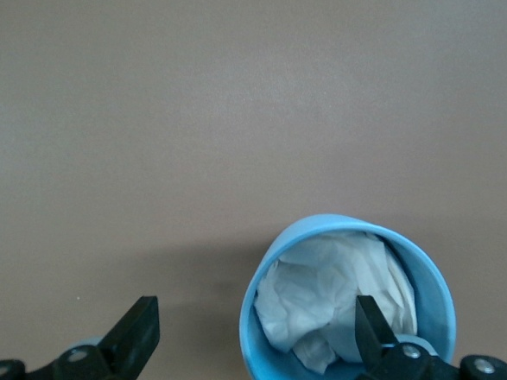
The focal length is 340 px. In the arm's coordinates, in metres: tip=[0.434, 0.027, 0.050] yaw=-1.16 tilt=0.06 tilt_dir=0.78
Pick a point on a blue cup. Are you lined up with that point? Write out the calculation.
Blue cup: pixel (268, 363)
Spot straight below the gripper: (258, 303)
Error right in the image ~ 0.006 m
Error up in the image ~ -0.013 m
Image right, in the arm's axes = (cos(yaw), sin(yaw)) = (cos(-1.16), sin(-1.16)) = (0.399, -0.917)
Image up, in the arm's axes = (-sin(yaw), cos(yaw)) = (0.917, 0.399)
Move = error right * image right + error up * image up = 0.006 * (0.399, -0.917) + (-0.013) * (0.917, 0.399) = (-0.010, -0.011) m
New position = tip + move = (0.434, 0.027) + (-0.010, -0.011) = (0.424, 0.016) m
Distance to move = sqrt((-0.010)**2 + (-0.011)**2) = 0.015 m
Lined up (within 0.02 m)? 0.015 < 0.02, so yes
